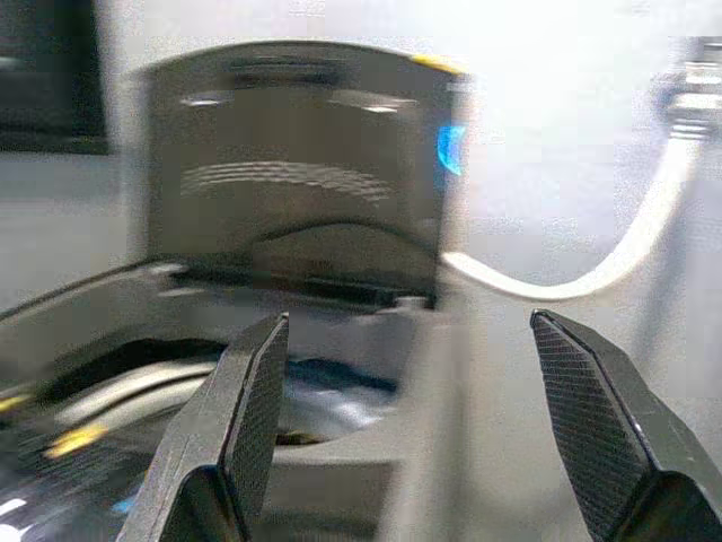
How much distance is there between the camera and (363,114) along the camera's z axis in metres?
0.498

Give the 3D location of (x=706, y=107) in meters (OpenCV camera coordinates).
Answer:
(0.407, -0.185, 0.536)

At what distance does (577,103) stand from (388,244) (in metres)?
0.318

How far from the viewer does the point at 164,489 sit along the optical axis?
0.210 ft

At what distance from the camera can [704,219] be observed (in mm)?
547

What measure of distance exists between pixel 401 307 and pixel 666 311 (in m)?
0.356

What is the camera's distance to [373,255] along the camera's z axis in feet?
1.750

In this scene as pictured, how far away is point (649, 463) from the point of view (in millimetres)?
67

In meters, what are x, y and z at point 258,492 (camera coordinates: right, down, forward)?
(-0.019, 0.041, 0.082)

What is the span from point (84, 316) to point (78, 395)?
3.29 inches

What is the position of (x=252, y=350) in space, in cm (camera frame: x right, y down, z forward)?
(-2.1, 1.7, 8.8)

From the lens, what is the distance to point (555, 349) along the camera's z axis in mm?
99

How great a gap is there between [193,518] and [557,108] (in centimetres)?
64.8

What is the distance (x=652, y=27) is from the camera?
0.551m

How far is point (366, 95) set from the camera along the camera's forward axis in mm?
492

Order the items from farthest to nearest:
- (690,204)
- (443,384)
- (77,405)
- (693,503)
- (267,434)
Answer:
(690,204) > (77,405) > (443,384) > (267,434) > (693,503)

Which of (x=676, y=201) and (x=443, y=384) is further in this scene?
(x=676, y=201)

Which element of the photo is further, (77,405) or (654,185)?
(654,185)

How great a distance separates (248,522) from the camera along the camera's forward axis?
0.245 ft

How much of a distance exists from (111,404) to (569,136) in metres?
0.642

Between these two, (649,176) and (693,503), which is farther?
(649,176)

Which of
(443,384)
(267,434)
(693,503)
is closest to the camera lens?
(693,503)

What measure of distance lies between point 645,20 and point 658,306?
35.4 centimetres
